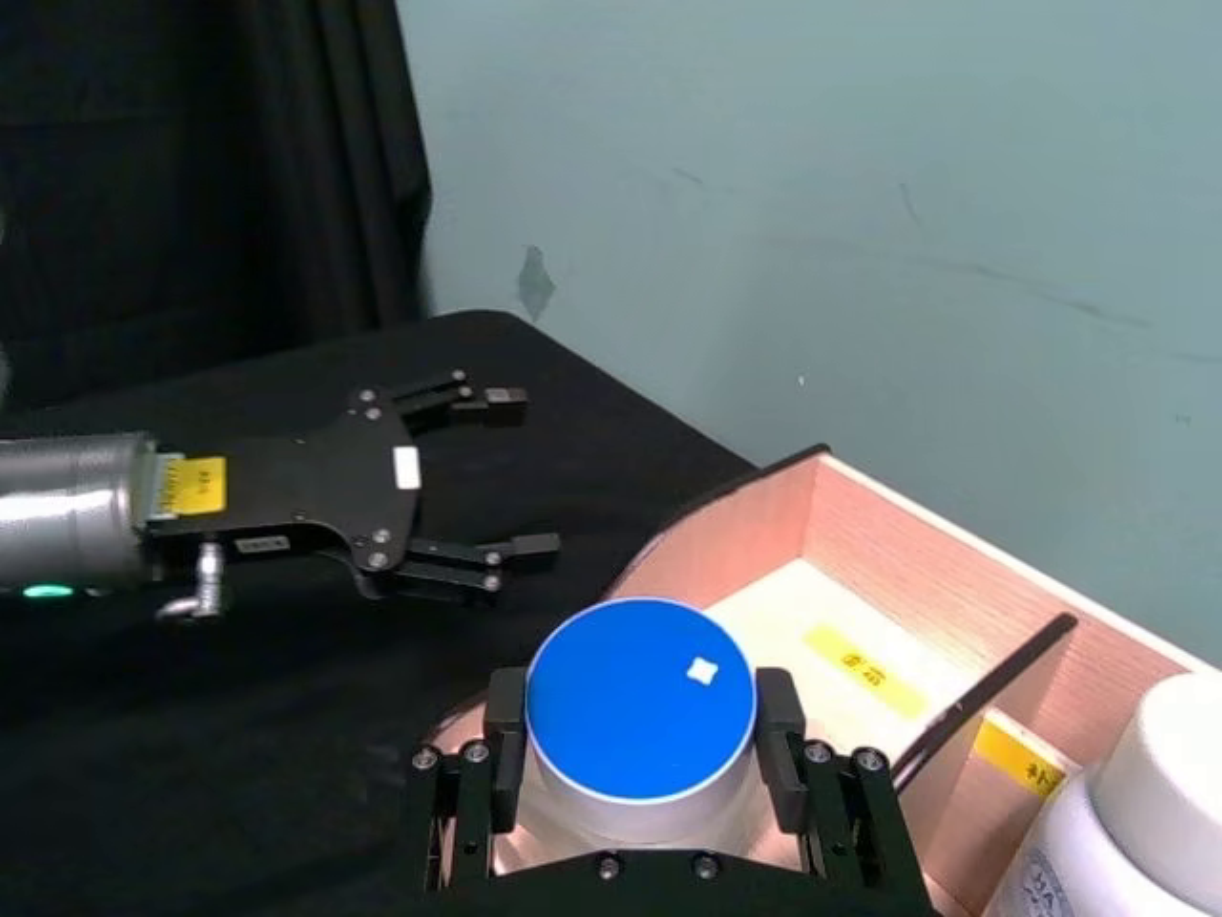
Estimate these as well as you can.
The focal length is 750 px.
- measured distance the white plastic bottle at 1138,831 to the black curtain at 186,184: 925 millimeters
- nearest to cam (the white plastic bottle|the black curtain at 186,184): the white plastic bottle
